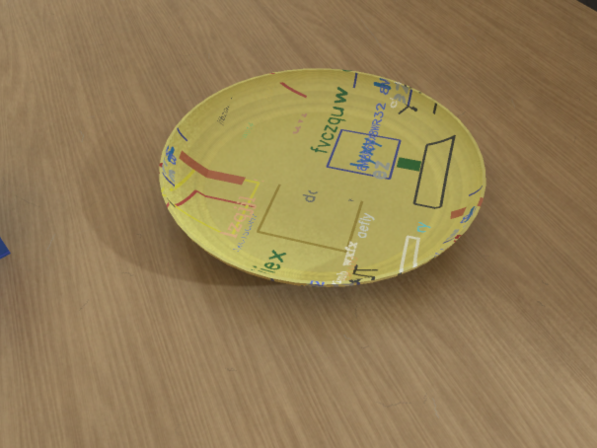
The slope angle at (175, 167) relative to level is 47 degrees.
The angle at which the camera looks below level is 47 degrees.
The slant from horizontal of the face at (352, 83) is 52 degrees.
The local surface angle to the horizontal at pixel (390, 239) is 0 degrees.
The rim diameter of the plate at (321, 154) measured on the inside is 19 cm.
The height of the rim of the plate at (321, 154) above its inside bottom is 2 cm.
